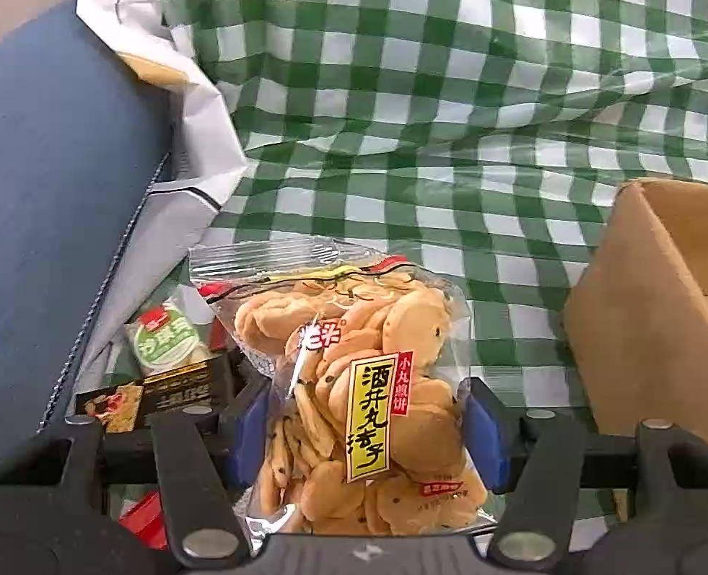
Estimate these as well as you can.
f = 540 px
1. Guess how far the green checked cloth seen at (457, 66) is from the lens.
462 mm
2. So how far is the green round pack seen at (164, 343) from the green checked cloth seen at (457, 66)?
354 mm
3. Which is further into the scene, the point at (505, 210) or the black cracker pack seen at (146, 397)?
the point at (505, 210)
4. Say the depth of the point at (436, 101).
492 mm
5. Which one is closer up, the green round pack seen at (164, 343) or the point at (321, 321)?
the point at (321, 321)
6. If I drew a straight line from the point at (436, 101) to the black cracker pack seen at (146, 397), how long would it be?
379 mm
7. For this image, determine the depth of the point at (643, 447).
82 mm
